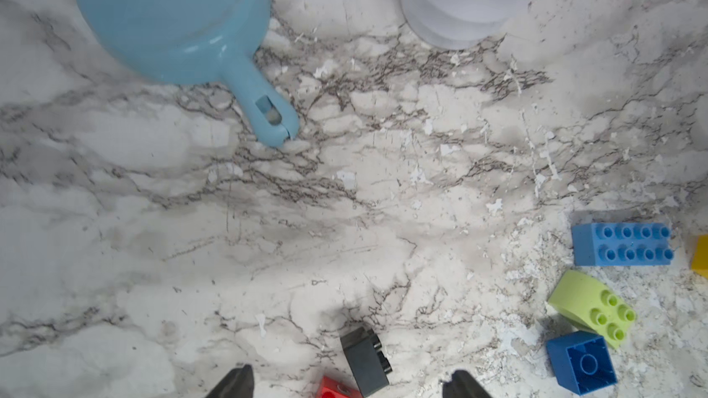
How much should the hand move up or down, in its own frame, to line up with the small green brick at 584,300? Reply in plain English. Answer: The up/down offset of the small green brick at 584,300 from the tool axis, in the gripper frame, is 61 millimetres down.
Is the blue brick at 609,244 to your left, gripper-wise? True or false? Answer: False
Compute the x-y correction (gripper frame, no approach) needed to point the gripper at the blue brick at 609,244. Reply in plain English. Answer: To line the gripper up with the blue brick at 609,244 in its own frame, it should move 209 millimetres to the right and 28 millimetres down.
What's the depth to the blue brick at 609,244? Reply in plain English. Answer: The camera is separated from the blue brick at 609,244 by 223 millimetres.
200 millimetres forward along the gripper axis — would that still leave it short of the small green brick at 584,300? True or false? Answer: False
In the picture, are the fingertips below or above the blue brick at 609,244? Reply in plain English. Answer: In the picture, the fingertips are below the blue brick at 609,244.
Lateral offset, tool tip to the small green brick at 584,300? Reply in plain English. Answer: Relative to the jaws, the side-to-side position of the small green brick at 584,300 is 183 millimetres to the right.
